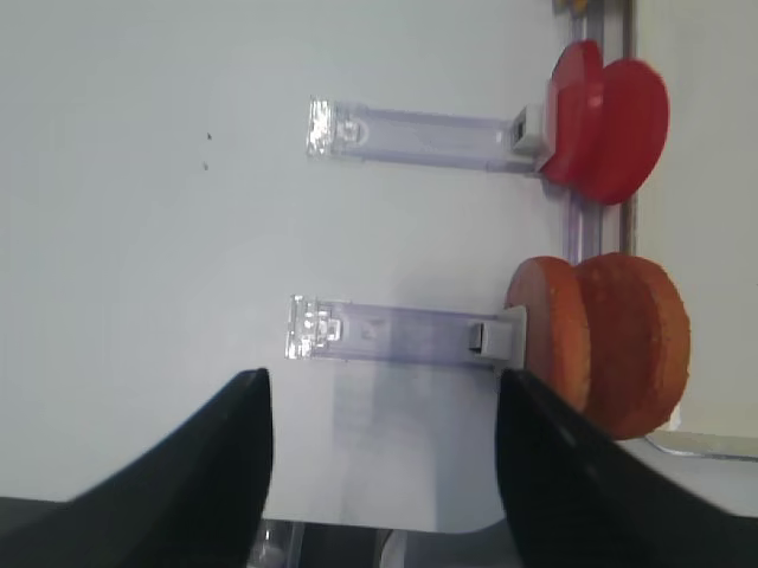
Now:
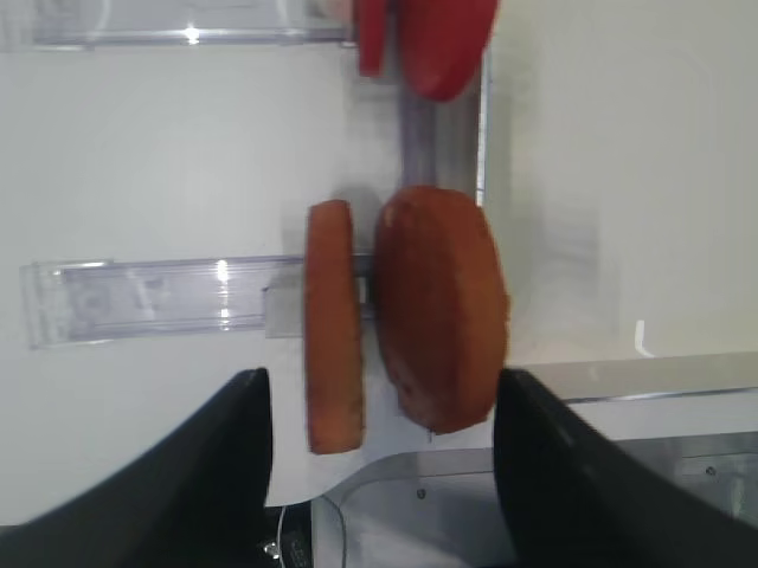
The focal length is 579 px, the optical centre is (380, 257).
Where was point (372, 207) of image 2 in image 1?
hidden
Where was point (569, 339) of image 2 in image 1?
[689, 409]
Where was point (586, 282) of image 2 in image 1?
[701, 363]
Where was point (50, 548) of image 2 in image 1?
on the gripper
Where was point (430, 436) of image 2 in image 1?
hidden
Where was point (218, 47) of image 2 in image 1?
[447, 168]
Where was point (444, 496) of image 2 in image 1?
out of view
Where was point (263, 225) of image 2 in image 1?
[462, 288]
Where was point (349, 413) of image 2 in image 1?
[577, 382]
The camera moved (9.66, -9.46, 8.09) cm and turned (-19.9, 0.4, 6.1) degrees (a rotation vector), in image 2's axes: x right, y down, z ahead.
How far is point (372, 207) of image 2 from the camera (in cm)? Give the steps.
In image 1: hidden, so can't triangulate
Estimated depth ≈ 26.5 cm
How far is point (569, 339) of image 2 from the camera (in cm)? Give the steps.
In image 1: (689, 409)
Lens distortion: small
With the camera's turn undone = (689, 409) rotated by (19.9, -0.4, -6.1) degrees = (681, 172)
Parallax in y = 172 - 339 = -167 px
Pixels from centre = 172 - 257 = -85 px
Depth = (focal length * move down - pixels from centre * move ahead) / parallax = (579 * (-9.46) - (-85) * 8.09) / (-167) = (-5477.34 - (-687.65)) / (-167) = -4789.69 / (-167) = 28.7 cm
